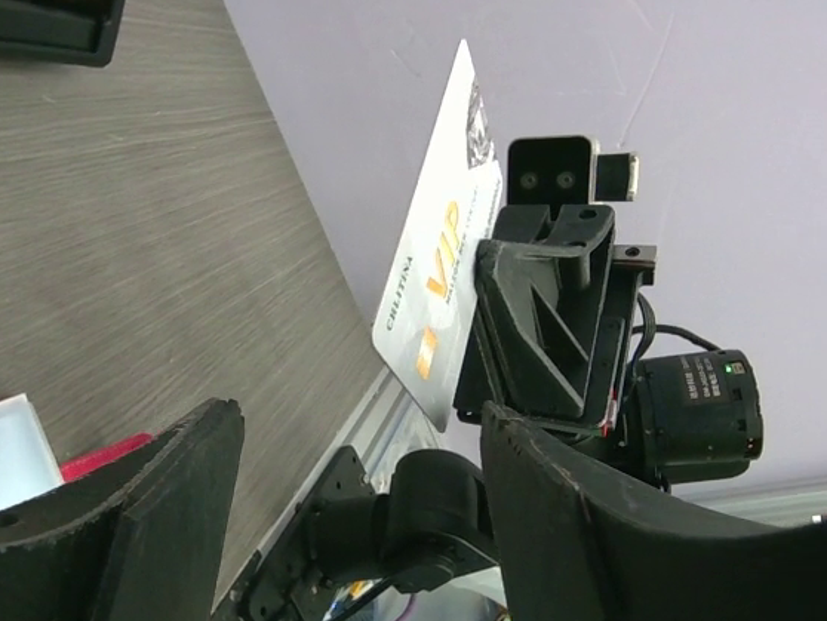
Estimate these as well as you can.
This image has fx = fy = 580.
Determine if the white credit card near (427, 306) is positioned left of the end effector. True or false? False.
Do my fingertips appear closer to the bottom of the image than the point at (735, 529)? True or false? False.
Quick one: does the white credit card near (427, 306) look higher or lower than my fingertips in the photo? The white credit card near (427, 306) is higher in the photo.
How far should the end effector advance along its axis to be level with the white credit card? 13 mm from the fingertips.
